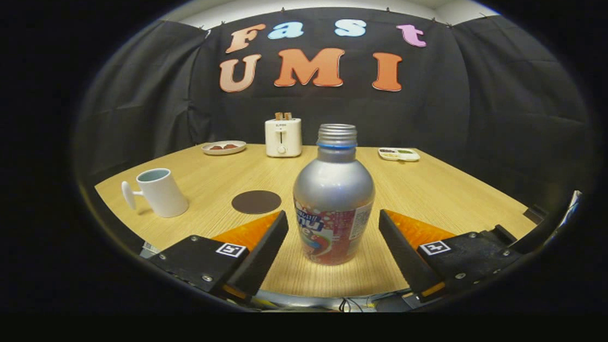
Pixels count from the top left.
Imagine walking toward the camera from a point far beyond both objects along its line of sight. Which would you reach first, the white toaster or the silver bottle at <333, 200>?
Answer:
the white toaster
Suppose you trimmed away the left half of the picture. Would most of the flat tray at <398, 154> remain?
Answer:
yes
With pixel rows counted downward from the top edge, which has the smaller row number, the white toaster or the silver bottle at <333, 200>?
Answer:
the white toaster
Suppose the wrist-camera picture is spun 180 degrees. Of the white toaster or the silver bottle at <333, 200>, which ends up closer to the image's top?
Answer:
the silver bottle
